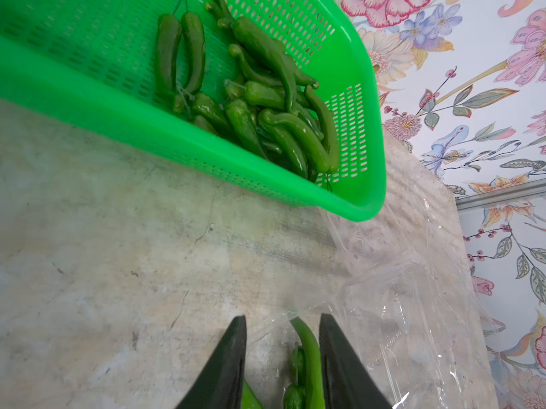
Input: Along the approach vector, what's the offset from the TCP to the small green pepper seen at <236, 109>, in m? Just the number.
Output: 0.155
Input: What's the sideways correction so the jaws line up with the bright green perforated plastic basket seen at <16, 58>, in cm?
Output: left by 10.2
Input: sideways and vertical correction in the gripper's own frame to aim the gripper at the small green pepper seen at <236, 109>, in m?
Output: left by 0.043, up by 0.062
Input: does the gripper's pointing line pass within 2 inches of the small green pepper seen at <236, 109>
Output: No
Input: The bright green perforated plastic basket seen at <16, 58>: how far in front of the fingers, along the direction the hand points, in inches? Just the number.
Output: 1.5
